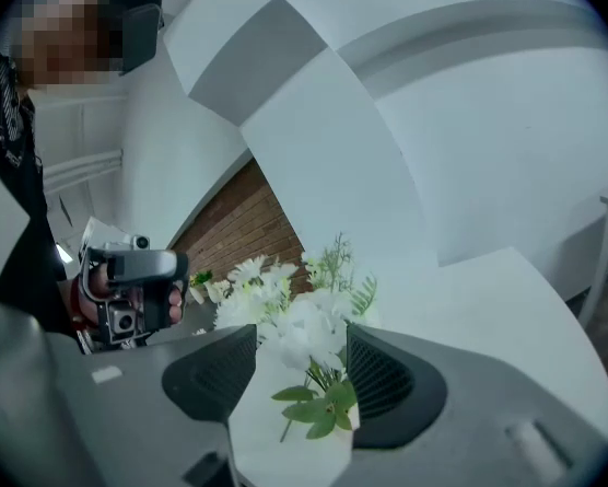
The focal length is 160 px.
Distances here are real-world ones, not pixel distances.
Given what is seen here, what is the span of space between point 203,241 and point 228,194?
470 millimetres

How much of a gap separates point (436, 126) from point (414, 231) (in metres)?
0.354

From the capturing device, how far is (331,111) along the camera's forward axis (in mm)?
362

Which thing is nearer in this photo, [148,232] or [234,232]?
[234,232]

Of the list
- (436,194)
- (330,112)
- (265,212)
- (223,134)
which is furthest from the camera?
(265,212)

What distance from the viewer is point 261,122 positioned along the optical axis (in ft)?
1.452

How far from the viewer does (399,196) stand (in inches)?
15.26

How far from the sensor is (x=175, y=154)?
745mm

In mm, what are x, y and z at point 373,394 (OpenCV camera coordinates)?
(34, 73, 60)

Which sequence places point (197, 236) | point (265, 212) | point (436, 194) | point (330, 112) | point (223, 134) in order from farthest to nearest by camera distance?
point (197, 236)
point (265, 212)
point (223, 134)
point (436, 194)
point (330, 112)

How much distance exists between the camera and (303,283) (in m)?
0.878

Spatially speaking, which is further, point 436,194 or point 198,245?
point 198,245

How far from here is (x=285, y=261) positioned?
2.809ft

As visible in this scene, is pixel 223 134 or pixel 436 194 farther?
pixel 223 134

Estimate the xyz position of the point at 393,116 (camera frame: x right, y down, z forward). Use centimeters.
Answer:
(28.5, -40.7, 41.9)

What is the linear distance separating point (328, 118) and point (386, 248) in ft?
1.274

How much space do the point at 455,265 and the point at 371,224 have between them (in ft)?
0.912

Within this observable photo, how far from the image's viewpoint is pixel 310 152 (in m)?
0.431

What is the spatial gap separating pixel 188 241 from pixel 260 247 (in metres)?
0.751

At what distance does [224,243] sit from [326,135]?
879mm

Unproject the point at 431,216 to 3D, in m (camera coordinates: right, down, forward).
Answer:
(0.434, -0.095, 0.482)

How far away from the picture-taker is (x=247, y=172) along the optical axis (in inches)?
29.07

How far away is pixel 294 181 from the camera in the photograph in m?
0.484
